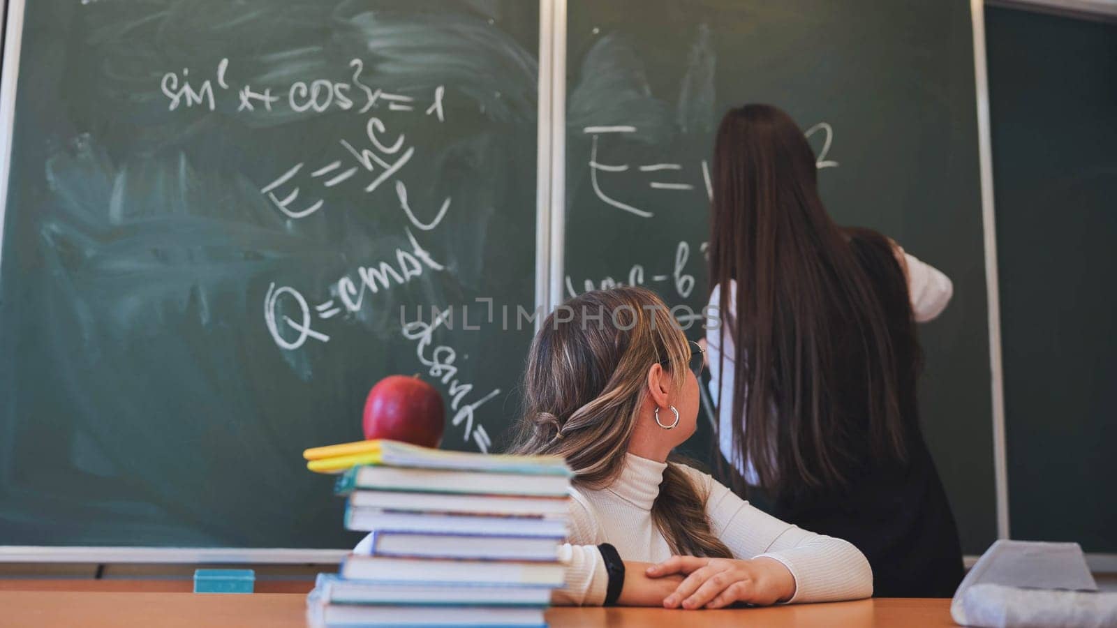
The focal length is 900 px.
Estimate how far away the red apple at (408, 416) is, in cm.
70.7
